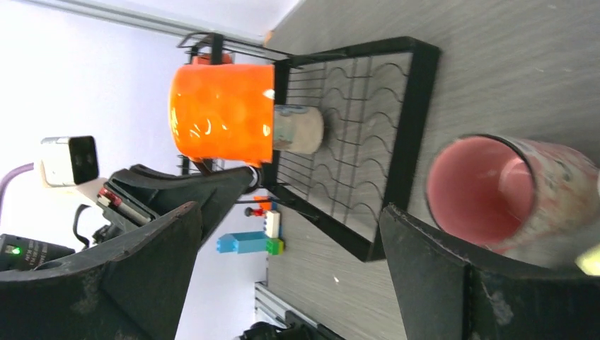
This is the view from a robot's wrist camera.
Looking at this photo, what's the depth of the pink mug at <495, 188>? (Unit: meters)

0.306 m

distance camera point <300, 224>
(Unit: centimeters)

69.7 cm

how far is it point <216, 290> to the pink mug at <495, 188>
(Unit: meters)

0.773 m

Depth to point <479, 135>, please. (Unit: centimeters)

22.6 cm

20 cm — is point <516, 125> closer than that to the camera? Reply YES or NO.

NO

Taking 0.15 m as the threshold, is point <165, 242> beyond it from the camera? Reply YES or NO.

NO

